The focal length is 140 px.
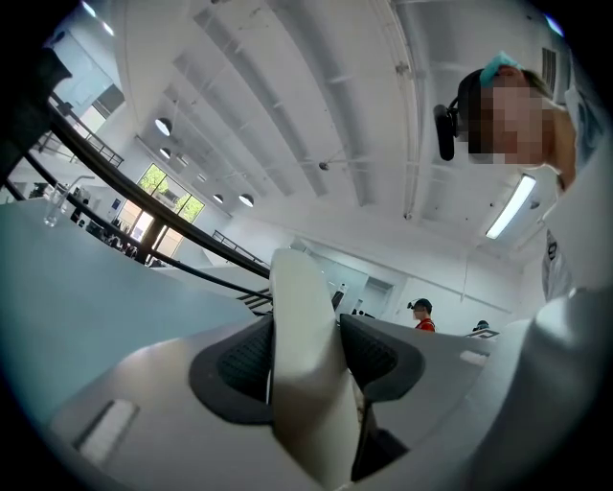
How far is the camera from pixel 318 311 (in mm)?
96

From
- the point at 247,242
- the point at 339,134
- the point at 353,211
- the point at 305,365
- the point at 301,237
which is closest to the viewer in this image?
the point at 305,365

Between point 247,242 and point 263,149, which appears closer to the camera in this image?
point 263,149

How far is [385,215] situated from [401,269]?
1.418m

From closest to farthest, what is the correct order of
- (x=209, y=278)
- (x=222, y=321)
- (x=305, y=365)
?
(x=305, y=365)
(x=222, y=321)
(x=209, y=278)

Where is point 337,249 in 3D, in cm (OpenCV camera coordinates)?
(80.5, 13.8, 355.8)

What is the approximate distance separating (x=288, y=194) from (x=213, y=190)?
3.546 m

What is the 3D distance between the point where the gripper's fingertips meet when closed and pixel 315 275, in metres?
0.028

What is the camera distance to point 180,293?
501 millimetres

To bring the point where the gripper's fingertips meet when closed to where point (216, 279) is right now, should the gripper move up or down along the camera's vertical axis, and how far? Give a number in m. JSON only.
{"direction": "down", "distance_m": 0.189}

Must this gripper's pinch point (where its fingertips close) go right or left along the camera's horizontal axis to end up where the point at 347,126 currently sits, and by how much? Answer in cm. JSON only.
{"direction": "right", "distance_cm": 76.4}

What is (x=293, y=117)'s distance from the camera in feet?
8.506

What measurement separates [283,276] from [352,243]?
347.0cm

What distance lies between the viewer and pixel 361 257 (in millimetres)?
3137

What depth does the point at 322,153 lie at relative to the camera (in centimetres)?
316.2

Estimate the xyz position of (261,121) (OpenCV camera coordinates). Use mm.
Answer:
(-1096, -3109, 2920)

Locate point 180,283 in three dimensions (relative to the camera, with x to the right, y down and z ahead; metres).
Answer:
(-0.625, 0.196, 0.579)

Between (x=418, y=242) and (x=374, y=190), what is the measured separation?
153.4 centimetres

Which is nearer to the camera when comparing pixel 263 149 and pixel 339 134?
pixel 339 134

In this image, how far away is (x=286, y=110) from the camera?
249.2cm

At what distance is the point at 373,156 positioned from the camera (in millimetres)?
2444

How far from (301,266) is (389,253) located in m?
3.276

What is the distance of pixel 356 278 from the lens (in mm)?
4773

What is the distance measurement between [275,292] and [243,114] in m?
4.727

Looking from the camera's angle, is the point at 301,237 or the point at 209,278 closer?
the point at 209,278

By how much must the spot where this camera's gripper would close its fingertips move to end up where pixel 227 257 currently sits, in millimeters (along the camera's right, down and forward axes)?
(-522, 34, 775)

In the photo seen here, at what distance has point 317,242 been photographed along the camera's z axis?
390.7cm
